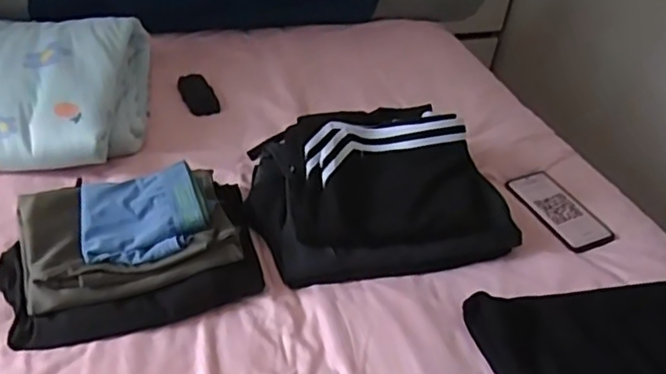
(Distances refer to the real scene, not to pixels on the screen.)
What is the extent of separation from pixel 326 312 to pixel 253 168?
274 millimetres

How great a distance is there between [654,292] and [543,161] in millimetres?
336

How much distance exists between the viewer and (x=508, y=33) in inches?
91.28

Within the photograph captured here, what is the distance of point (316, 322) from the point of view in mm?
725

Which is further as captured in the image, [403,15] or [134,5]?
[403,15]

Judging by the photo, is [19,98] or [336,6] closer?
[19,98]

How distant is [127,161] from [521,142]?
2.079 feet

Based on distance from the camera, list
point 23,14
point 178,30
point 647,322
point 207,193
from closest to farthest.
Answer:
point 647,322 → point 207,193 → point 23,14 → point 178,30

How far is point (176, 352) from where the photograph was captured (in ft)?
2.197

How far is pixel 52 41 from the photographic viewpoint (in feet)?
3.229

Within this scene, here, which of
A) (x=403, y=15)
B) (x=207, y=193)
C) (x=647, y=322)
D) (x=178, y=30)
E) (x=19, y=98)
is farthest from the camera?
(x=403, y=15)

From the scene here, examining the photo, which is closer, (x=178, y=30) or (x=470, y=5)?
(x=178, y=30)

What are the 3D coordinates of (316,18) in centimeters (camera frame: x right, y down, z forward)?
(-3.6, -35.5, 132.0)

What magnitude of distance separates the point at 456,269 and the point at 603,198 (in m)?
0.280

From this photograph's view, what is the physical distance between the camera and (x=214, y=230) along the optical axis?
0.742 m

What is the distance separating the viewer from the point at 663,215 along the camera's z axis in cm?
165.1

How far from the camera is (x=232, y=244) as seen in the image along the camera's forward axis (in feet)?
2.420

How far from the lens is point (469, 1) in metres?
1.423

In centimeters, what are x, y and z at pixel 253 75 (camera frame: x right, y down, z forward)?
(-14.9, -20.7, 116.6)

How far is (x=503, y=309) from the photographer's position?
2.345ft

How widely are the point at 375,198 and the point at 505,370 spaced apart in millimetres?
255

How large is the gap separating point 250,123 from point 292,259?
0.346 m

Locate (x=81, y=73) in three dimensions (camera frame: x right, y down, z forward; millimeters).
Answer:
(-366, -165, 911)
